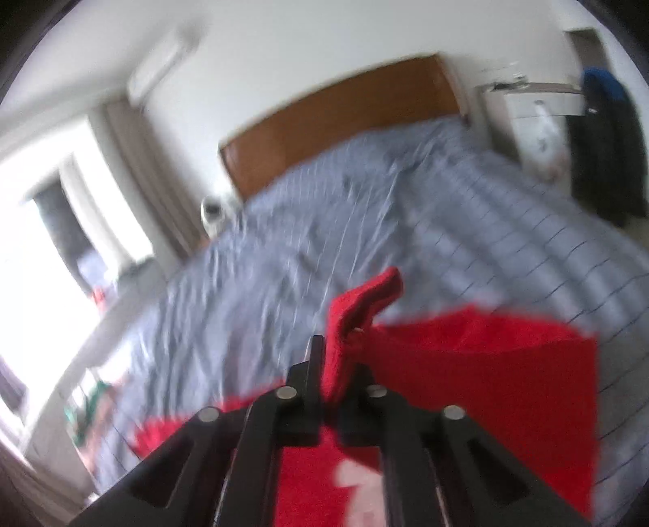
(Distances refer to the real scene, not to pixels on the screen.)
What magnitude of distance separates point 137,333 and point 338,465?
0.888m

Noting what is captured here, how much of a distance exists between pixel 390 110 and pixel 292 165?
0.758m

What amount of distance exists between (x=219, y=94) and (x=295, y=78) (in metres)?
0.645

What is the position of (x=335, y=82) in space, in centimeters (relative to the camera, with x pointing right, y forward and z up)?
(5.2, 122.2, 123.1)

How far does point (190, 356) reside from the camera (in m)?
0.490

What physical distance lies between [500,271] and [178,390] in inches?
24.83

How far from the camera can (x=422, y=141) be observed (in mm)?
1060

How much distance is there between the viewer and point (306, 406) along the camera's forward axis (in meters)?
0.075

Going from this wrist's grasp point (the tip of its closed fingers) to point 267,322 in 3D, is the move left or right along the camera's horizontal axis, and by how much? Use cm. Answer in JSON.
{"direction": "left", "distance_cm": 12.1}

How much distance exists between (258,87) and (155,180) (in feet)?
4.107

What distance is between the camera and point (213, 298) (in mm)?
683

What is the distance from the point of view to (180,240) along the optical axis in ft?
6.609

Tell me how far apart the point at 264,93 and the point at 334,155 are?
0.844m

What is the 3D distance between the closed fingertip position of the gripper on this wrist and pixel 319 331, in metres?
0.277

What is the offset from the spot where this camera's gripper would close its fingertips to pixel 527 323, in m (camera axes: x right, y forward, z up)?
(0.247, 0.102, -0.020)

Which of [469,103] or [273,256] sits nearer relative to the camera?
[273,256]

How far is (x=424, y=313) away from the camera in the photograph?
1.099 ft

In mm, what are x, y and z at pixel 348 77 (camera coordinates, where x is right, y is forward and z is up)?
(130, 1184, 1253)

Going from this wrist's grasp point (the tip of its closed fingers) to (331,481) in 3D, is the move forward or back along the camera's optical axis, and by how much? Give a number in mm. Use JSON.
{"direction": "forward", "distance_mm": 62}

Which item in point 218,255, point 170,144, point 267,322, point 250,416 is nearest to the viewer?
point 250,416

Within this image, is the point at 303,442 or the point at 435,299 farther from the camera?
the point at 435,299

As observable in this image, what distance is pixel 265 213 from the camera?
4.047 feet

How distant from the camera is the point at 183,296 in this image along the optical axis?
786 millimetres

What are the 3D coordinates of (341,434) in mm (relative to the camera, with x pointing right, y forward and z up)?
(4, 67, -49)

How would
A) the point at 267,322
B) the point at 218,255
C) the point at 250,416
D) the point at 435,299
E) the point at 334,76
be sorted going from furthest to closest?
the point at 334,76 → the point at 218,255 → the point at 267,322 → the point at 435,299 → the point at 250,416

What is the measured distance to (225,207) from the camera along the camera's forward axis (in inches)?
82.36

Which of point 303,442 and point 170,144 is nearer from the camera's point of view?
point 303,442
